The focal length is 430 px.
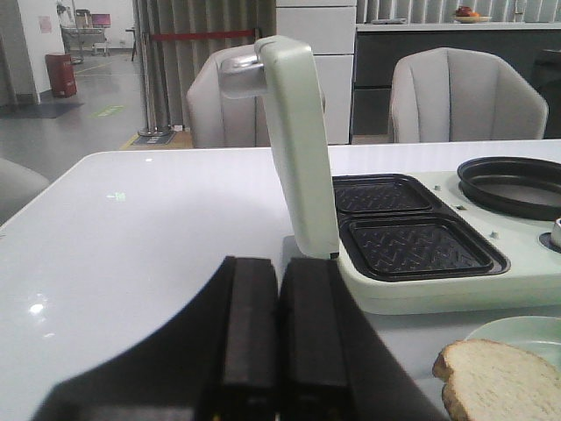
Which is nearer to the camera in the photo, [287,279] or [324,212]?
[287,279]

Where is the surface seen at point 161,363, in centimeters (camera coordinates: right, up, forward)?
(-2.0, -2.8, 7.1)

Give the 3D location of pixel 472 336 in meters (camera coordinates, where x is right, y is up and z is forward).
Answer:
(0.154, -0.117, 0.350)

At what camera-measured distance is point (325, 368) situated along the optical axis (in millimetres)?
75

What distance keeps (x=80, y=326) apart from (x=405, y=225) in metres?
0.33

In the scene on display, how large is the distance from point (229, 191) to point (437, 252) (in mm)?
372

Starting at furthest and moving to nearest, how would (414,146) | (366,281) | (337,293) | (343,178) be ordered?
(414,146), (343,178), (366,281), (337,293)

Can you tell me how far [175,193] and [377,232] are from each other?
364 mm

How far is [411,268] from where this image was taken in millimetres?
381

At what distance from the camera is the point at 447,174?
0.59 m

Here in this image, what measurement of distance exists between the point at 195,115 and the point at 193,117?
0.01 metres

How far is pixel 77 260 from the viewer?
502mm

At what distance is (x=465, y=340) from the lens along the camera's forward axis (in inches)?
13.06

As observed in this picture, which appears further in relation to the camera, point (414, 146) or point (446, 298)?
point (414, 146)

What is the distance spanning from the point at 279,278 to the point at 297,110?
8.80 inches

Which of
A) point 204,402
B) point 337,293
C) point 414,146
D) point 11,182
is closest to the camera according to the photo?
point 204,402

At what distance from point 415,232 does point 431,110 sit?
1017mm

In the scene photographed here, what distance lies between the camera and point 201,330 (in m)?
0.08

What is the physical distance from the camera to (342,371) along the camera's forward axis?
0.07 meters

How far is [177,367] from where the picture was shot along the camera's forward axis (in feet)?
0.23

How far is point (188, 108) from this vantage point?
148.7 centimetres

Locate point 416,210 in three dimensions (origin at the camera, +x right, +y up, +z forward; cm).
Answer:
(15.3, -2.2, 48.7)
